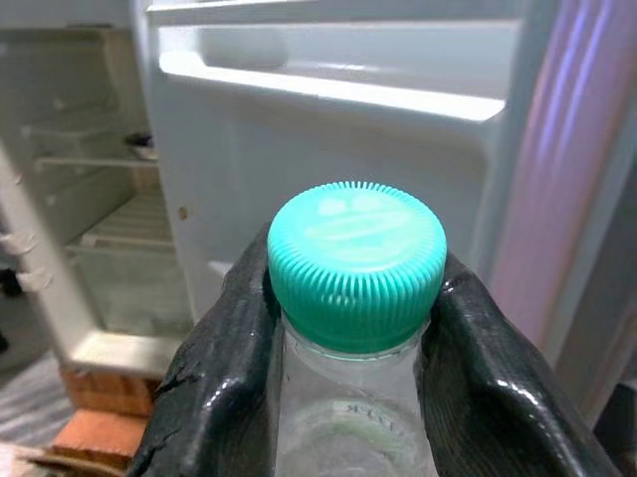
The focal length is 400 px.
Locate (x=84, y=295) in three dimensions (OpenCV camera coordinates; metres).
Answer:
(-0.493, 0.129, 0.854)

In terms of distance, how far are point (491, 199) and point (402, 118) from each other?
71 mm

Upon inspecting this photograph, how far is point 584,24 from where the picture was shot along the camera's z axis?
0.420 feet

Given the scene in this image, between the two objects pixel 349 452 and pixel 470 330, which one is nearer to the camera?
pixel 470 330

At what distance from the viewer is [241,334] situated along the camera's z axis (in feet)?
0.203

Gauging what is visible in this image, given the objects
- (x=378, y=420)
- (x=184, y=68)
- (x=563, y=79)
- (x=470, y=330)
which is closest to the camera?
(x=470, y=330)

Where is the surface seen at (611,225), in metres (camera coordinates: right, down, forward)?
(0.132, -0.005, 0.177)

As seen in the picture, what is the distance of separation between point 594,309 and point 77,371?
3.204 ft

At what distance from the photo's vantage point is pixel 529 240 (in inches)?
6.61

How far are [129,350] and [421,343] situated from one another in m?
0.914

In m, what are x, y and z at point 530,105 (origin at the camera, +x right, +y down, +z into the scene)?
(0.077, -0.046, 0.142)

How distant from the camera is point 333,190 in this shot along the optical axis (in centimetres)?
8.0

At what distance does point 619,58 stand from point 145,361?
0.891 metres

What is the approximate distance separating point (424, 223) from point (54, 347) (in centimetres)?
96.8

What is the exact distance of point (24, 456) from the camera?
0.916m

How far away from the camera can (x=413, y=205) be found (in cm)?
7.7

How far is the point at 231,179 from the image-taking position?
1.495ft

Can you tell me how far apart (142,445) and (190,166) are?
1.324 feet

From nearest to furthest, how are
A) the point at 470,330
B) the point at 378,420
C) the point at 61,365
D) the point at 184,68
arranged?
1. the point at 470,330
2. the point at 378,420
3. the point at 184,68
4. the point at 61,365

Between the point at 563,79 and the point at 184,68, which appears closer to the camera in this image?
the point at 563,79

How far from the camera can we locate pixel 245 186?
17.88 inches

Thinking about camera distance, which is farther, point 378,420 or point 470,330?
point 378,420

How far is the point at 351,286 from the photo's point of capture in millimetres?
62
